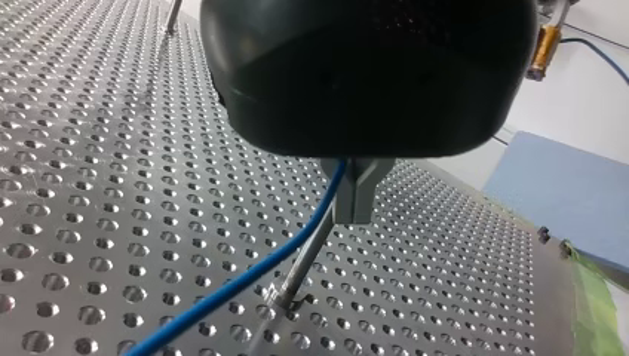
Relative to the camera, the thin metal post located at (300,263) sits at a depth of 21.1 centimeters.
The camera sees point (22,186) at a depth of 20.4 centimeters.
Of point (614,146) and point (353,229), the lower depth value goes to point (353,229).
